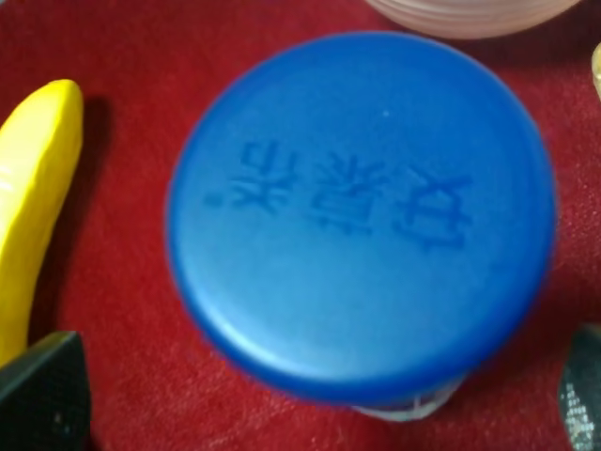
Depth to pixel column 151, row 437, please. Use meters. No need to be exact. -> 0.24 m
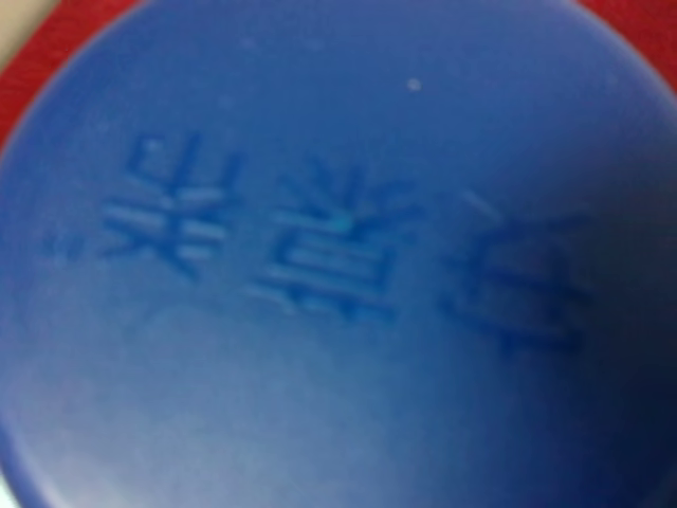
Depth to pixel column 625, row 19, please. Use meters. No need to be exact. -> 0.41 m
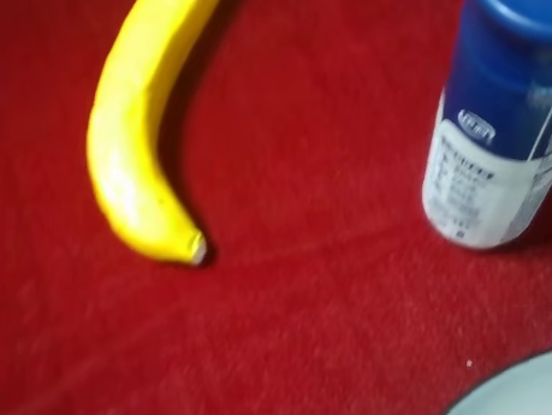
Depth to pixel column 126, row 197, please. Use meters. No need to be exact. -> 0.34 m
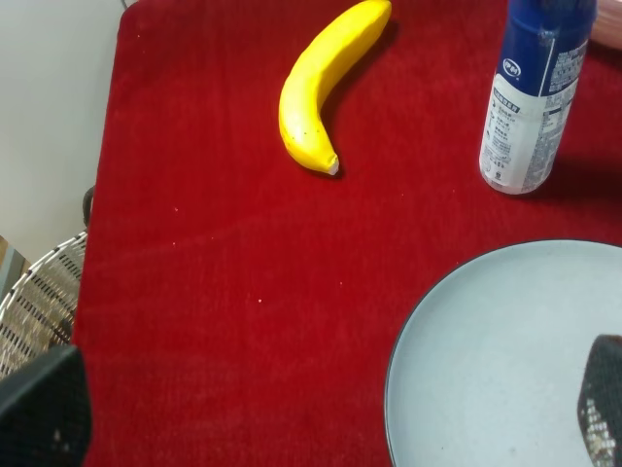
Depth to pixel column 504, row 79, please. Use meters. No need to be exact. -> 0.35 m
